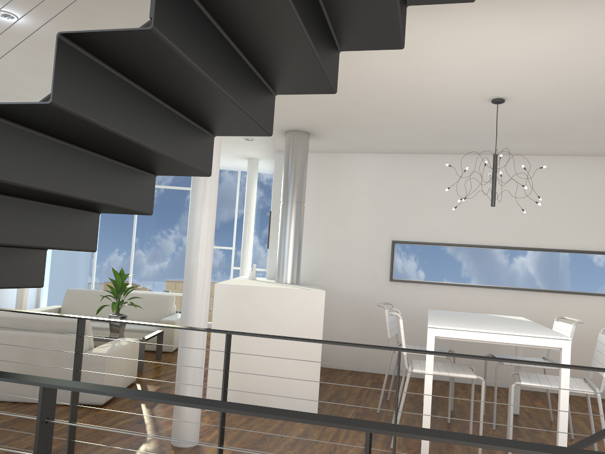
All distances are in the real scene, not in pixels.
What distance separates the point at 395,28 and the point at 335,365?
13.2 feet

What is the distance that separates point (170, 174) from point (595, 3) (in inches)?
76.5

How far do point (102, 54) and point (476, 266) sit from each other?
14.6 ft

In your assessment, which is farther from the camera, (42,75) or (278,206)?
(278,206)

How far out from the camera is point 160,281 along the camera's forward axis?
7.90 meters

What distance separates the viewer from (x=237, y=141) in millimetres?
6099

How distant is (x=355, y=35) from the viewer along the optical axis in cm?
187

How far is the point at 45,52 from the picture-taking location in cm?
375

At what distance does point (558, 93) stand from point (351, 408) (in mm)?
2532

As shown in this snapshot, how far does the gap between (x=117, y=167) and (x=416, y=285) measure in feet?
12.4

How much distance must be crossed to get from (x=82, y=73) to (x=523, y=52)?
7.63 feet

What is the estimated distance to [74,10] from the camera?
10.1ft

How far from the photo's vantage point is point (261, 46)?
162 centimetres

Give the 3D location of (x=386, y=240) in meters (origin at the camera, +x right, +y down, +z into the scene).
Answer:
(0.84, 0.00, 5.24)

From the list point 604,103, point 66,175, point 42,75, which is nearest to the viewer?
point 66,175

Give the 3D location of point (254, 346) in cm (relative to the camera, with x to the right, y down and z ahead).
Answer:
(-32, 71, 351)

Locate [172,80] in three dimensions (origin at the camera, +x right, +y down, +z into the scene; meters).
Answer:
(-0.37, -0.46, 1.49)

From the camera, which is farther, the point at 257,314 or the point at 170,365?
the point at 170,365

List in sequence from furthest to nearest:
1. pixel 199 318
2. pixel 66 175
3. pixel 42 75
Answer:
1. pixel 42 75
2. pixel 199 318
3. pixel 66 175

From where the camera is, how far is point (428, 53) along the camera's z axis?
286cm

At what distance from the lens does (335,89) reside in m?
1.97

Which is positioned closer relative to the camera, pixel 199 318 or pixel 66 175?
pixel 66 175

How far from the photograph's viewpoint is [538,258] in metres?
4.99
